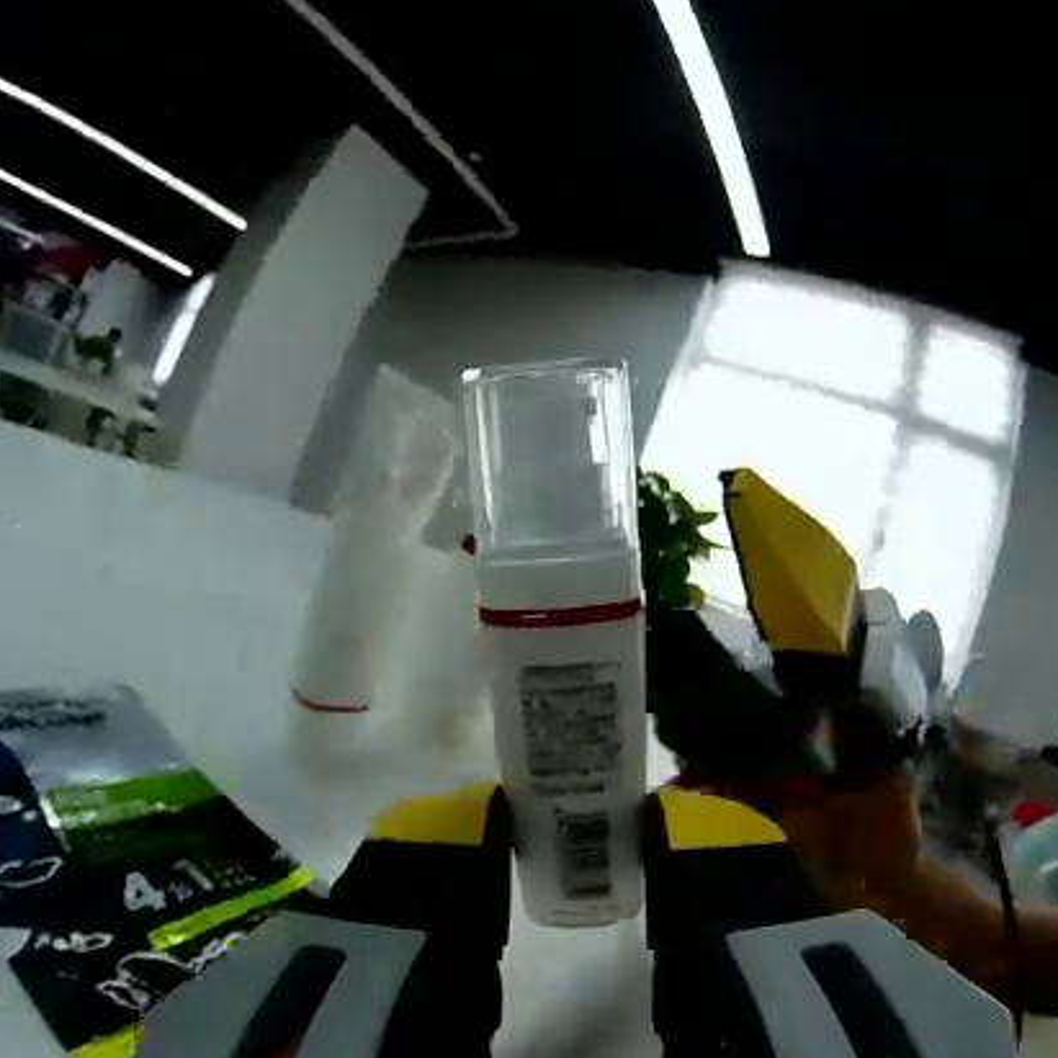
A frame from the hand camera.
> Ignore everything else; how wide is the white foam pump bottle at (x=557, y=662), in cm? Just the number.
2.7
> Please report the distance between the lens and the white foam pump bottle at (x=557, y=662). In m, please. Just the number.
0.090
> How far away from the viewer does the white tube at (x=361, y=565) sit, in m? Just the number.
0.228
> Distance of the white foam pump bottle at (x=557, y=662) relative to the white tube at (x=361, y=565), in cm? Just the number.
16.3
